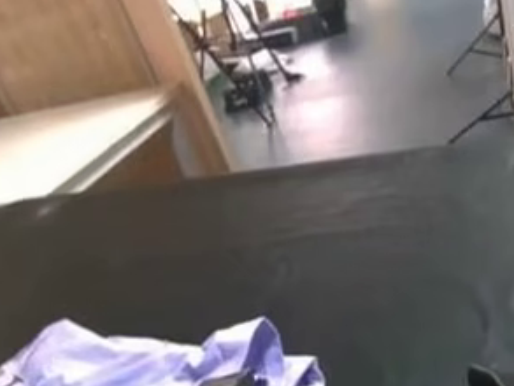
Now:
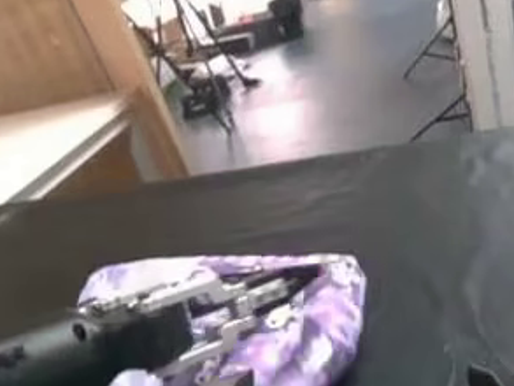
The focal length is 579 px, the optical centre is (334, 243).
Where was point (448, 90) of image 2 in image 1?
[493, 88]
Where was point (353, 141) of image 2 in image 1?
[395, 139]
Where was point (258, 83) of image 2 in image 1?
[300, 78]
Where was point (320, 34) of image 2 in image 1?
[363, 29]
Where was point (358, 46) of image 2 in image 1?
[402, 42]
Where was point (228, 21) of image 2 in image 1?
[272, 16]
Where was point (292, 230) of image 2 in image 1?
[331, 232]
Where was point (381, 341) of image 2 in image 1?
[422, 354]
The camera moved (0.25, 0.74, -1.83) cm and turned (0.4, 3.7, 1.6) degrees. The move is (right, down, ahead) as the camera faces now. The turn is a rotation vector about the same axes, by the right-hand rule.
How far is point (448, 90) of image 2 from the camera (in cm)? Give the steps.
Match in image 1: (493, 88)
Lens distortion: small
Corrected for the turn = (493, 88) rotated by (-0.4, -3.7, -1.6) degrees = (449, 91)
Parallax in x = 449 - 448 = 1 px, too small to triangulate
Estimated depth ≈ 311.6 cm
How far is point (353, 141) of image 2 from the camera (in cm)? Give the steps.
Match in image 1: (395, 139)
Lens distortion: small
Corrected for the turn = (395, 139) rotated by (-0.4, -3.7, -1.6) degrees = (355, 142)
Parallax in x = 355 - 353 = 2 px, too small to triangulate
Estimated depth ≈ 288.8 cm
